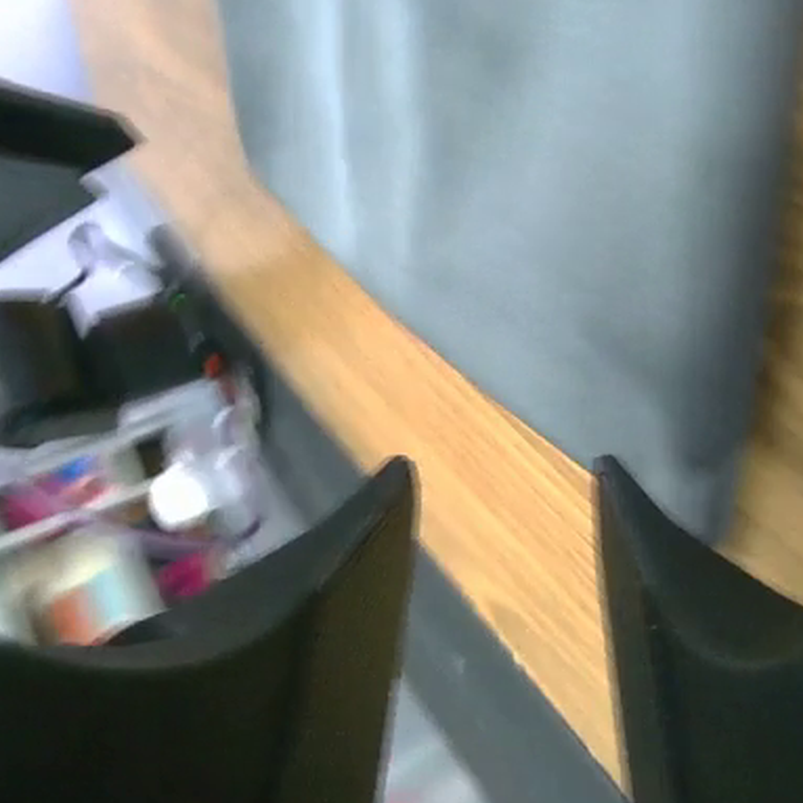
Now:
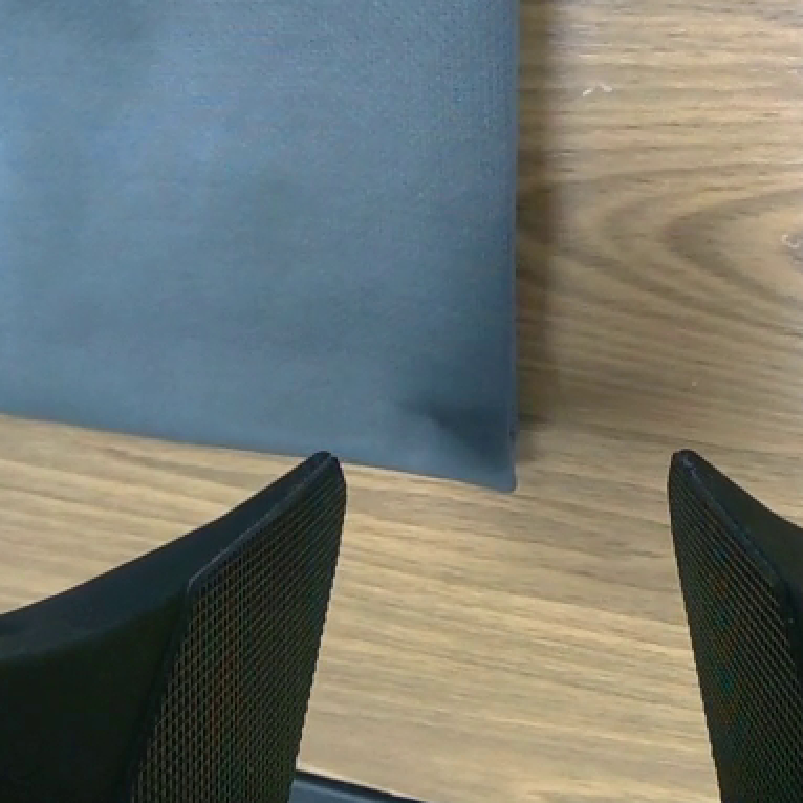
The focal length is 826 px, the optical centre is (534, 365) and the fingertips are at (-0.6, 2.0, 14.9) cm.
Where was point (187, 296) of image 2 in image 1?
[507, 288]
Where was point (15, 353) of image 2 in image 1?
[405, 286]
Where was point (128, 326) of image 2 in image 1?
[468, 295]
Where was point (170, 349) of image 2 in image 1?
[489, 323]
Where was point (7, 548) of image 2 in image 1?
[405, 410]
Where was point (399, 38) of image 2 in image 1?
[681, 137]
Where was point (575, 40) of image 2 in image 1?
out of view
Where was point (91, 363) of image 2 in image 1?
[444, 312]
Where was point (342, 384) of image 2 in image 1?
[595, 400]
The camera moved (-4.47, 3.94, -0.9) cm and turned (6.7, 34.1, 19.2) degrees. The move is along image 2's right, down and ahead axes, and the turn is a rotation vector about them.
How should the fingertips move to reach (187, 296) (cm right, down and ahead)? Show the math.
Match in image 1: (507, 288)
Lens distortion: small
With the camera's turn undone = (507, 288) rotated by (-6.7, -34.1, -19.2) degrees = (-68, 493)
Parallax in x = -68 - 187 = -255 px
Pixels from centre = -68 - 534 = -602 px
Depth = (focal length * move right - pixels from centre * move ahead) / parallax = (826 * (-4.47) - (-602) * (-0.9)) / (-255) = (-3692.22 - 541.8) / (-255) = -4234.02 / (-255) = 16.6 cm
Right of the camera = (x - centre x) * depth / focal length = (187 - 534) * 16.6 / 826 = -7.0 cm
Down from the camera = (y - centre y) * depth / focal length = (296 - 365) * 16.6 / 826 = -1.4 cm
From the fingertips = (right, down, depth) - fingertips = (-7.0, -1.4, 16.6) - (-0.6, 2.0, 14.9) = (-6.4, -3.4, 1.7) cm
Between the fingers? no
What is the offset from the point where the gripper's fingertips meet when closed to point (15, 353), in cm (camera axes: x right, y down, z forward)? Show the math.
Match in image 1: (405, 286)
Lens distortion: small
With the camera's turn undone = (405, 286) rotated by (-6.7, -34.1, -19.2) degrees = (-234, 541)
Parallax in x = -234 - 15 = -249 px
Pixels from centre = -234 - 534 = -768 px
Depth = (focal length * move right - pixels from centre * move ahead) / parallax = (826 * (-4.47) - (-768) * (-0.9)) / (-249) = (-3692.22 - 691.2) / (-249) = -4383.42 / (-249) = 17.6 cm
Right of the camera = (x - centre x) * depth / focal length = (15 - 534) * 17.6 / 826 = -11.1 cm
Down from the camera = (y - centre y) * depth / focal length = (353 - 365) * 17.6 / 826 = -0.3 cm
From the fingertips = (right, down, depth) - fingertips = (-11.1, -0.3, 17.6) - (-0.6, 2.0, 14.9) = (-10.5, -2.3, 2.7) cm
Between the fingers? no
